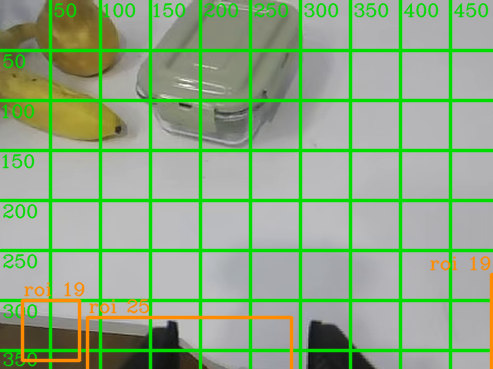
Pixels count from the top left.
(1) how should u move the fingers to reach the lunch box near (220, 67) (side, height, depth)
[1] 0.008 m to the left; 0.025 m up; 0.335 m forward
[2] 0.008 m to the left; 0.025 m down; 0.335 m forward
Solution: [1]
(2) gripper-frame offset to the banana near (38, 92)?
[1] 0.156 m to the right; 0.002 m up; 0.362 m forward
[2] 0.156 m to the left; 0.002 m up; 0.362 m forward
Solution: [2]
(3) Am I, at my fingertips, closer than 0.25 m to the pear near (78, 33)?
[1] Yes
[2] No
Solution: [2]
